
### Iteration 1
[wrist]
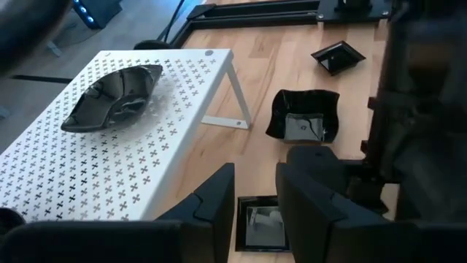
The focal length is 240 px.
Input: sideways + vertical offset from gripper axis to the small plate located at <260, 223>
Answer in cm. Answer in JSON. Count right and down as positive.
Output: {"right_cm": 1.9, "down_cm": 13.9}
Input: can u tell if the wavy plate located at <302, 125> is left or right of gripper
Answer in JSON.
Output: {"answer": "right"}

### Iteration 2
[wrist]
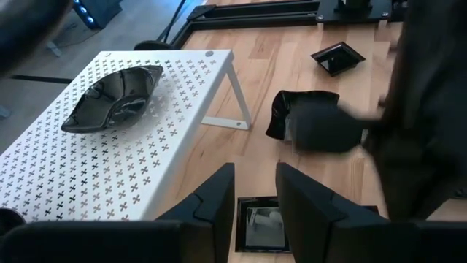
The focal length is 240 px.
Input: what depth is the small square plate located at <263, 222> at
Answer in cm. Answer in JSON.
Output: {"answer_cm": 27.8}
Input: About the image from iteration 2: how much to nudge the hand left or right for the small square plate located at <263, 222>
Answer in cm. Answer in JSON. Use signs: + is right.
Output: {"right_cm": 2.3}
